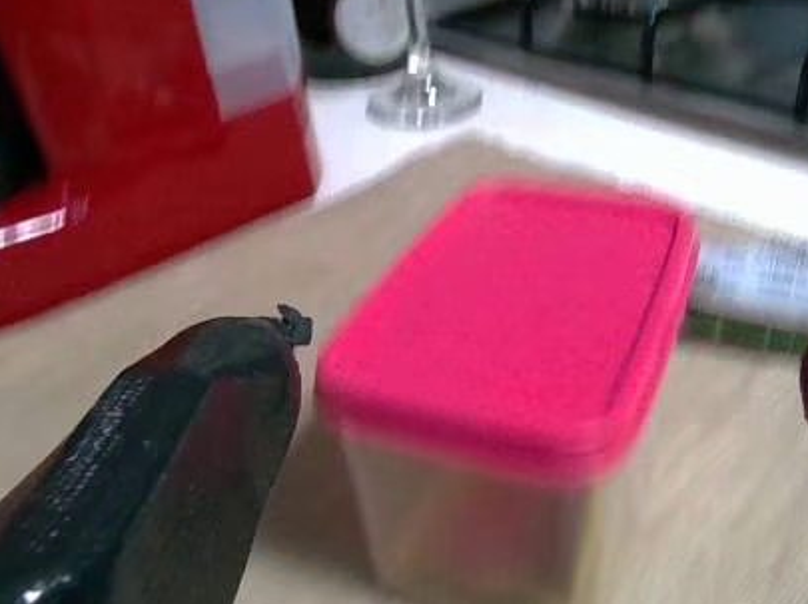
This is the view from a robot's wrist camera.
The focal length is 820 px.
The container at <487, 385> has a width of 6.4 cm.
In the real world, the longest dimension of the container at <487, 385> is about 10.4 cm.
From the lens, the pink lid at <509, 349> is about 16.2 cm away.
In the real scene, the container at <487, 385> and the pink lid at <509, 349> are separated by 1.2 cm, point to point.
